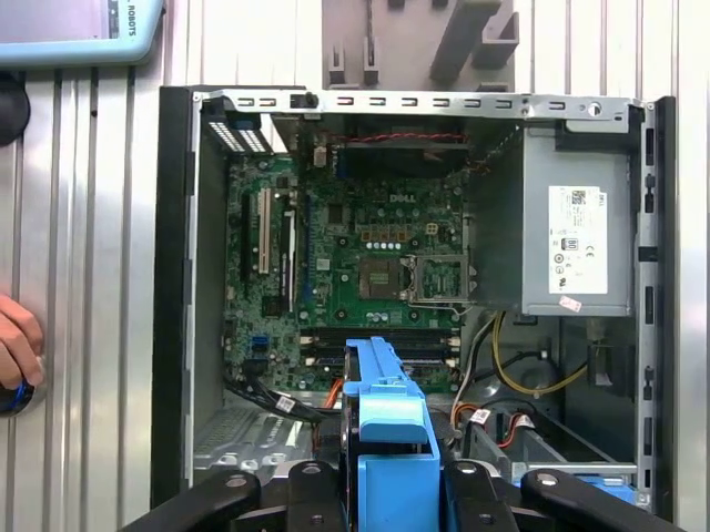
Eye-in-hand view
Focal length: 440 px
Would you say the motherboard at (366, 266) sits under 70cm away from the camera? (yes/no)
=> yes
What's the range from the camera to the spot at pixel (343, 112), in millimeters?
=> 302mm
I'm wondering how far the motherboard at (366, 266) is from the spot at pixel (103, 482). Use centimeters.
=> 36.6cm
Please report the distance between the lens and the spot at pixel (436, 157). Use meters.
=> 0.344m
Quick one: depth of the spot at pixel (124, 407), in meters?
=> 0.471m
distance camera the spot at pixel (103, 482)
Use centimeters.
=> 46.9cm
